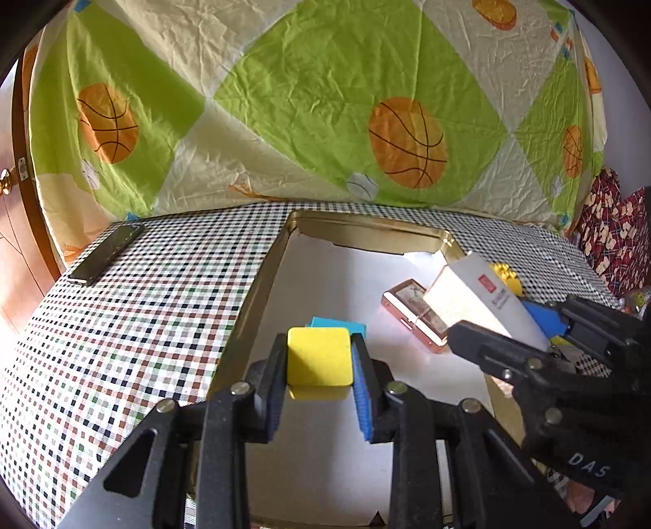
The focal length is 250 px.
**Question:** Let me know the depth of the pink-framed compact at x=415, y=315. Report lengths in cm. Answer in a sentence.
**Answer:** The pink-framed compact at x=415, y=315 is at a depth of 20.0 cm.

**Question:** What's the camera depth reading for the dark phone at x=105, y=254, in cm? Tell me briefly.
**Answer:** The dark phone at x=105, y=254 sits 27.7 cm from the camera.

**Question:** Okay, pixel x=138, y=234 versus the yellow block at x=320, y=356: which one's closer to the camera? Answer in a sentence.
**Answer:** Comparing pixel x=138, y=234 and the yellow block at x=320, y=356, the smaller distance from the camera belongs to the yellow block at x=320, y=356.

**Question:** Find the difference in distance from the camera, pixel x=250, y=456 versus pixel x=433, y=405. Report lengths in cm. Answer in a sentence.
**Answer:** Behind pixel x=433, y=405, at a greater camera distance, sits pixel x=250, y=456, by 4.7 cm.

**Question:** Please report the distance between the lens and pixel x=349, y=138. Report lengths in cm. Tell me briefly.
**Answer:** The image puts pixel x=349, y=138 at a depth of 33.6 cm.

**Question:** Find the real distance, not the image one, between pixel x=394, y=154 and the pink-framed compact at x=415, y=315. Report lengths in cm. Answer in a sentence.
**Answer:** From pixel x=394, y=154 to the pink-framed compact at x=415, y=315 it is 28.4 cm.

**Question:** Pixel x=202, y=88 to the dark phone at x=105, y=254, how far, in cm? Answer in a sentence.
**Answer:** As the crow flies, pixel x=202, y=88 to the dark phone at x=105, y=254 is 29.2 cm.

